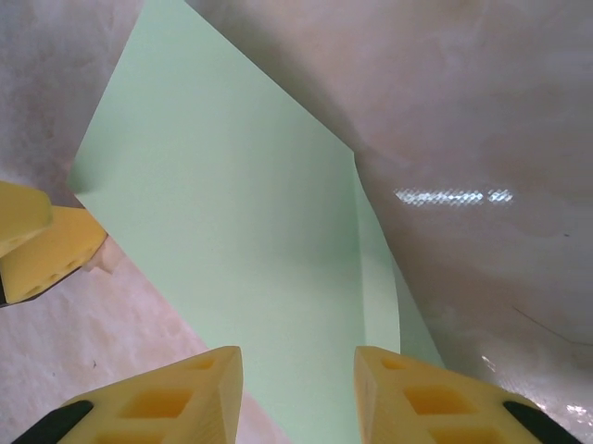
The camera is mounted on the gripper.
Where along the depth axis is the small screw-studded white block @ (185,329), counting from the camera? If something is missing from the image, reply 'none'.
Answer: none
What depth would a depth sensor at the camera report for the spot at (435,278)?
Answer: 108 mm.
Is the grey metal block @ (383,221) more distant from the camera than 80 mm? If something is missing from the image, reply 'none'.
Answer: none
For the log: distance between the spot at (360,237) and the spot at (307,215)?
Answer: 19 mm.
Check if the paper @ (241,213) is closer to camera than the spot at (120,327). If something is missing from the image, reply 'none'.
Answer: Yes.
